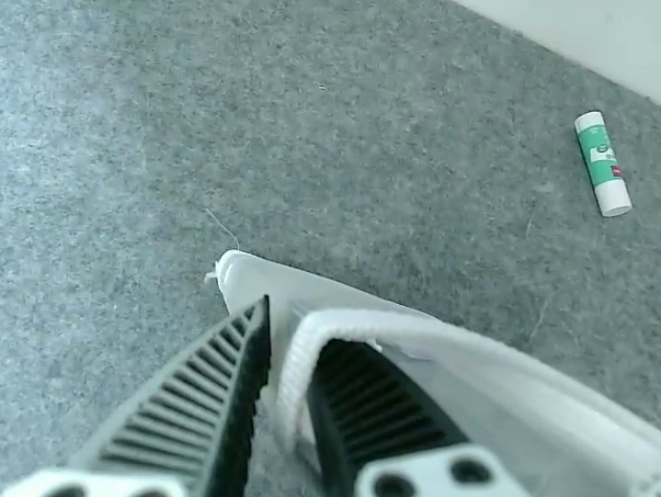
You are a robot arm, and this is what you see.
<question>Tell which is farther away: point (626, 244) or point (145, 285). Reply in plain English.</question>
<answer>Measured from the camera, the farther of point (626, 244) and point (145, 285) is point (626, 244).</answer>
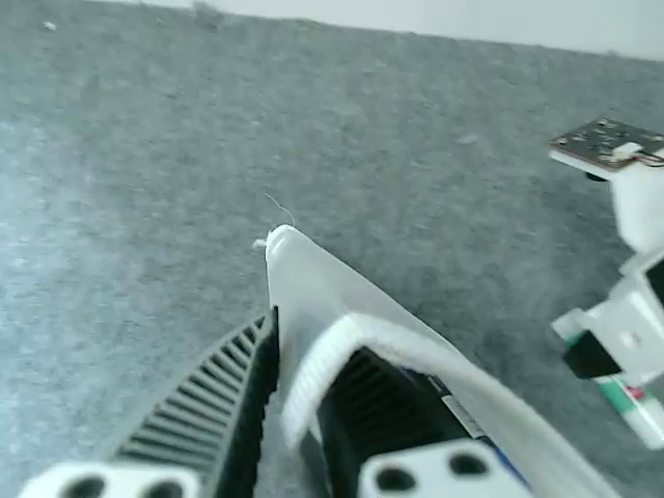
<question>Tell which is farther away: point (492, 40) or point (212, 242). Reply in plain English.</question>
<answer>Measured from the camera, the farther of point (492, 40) and point (212, 242) is point (492, 40).</answer>
